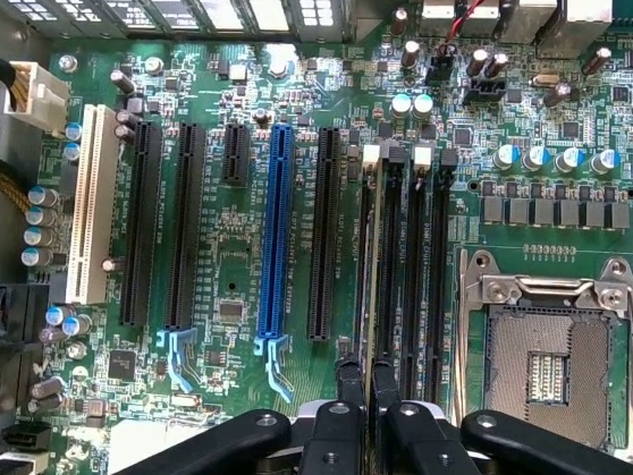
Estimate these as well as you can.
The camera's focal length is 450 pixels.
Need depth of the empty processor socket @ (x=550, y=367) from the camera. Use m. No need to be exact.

roughly 0.18 metres

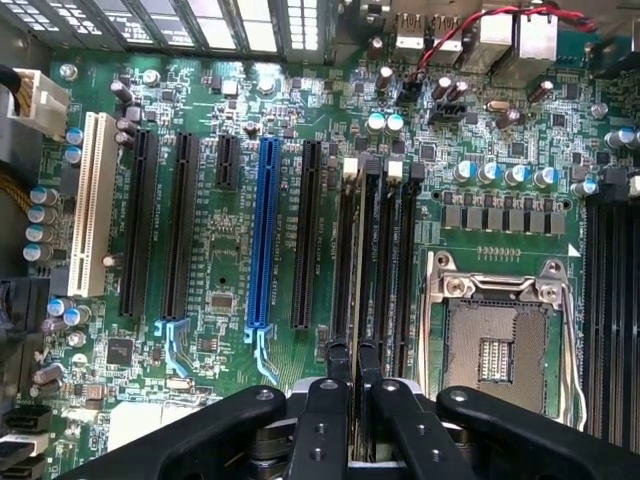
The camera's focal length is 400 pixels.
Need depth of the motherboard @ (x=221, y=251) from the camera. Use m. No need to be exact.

roughly 0.19 metres

